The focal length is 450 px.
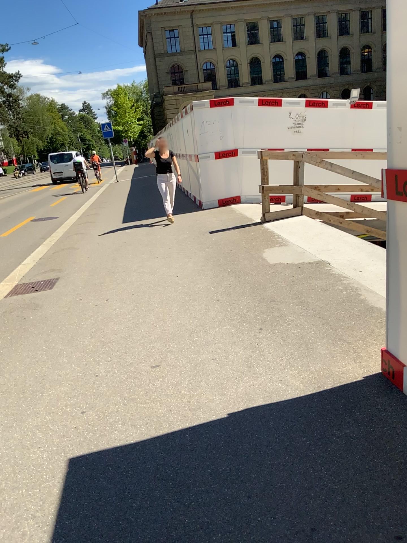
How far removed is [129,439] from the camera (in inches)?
88.3

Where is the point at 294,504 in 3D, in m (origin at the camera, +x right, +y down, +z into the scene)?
(0.34, 0.89, 1.71)

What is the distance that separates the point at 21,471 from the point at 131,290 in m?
2.45

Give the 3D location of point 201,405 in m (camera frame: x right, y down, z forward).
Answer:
(-0.02, 0.73, 2.44)

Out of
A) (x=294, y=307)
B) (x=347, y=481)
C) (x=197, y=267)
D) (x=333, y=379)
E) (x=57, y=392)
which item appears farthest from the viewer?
(x=197, y=267)

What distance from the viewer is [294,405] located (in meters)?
2.33

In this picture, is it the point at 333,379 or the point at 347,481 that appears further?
the point at 333,379

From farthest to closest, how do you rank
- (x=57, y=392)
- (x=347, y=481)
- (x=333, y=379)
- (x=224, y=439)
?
(x=57, y=392)
(x=333, y=379)
(x=224, y=439)
(x=347, y=481)

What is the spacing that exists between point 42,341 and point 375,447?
8.44 ft

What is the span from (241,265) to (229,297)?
0.90 metres

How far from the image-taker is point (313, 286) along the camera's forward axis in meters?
3.94

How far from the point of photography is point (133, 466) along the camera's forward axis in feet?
6.69

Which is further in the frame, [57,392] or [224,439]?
[57,392]

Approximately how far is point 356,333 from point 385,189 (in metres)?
1.18

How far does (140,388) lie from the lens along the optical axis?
2701mm

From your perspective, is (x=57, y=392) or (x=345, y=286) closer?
(x=57, y=392)

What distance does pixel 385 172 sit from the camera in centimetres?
217

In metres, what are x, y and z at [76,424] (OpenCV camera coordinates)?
(-0.68, 0.83, 2.42)

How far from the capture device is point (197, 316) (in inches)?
144

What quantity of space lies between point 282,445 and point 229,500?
39cm

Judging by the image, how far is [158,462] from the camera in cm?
205

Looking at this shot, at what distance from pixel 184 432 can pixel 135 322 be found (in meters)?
1.57

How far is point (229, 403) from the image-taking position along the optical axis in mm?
2430
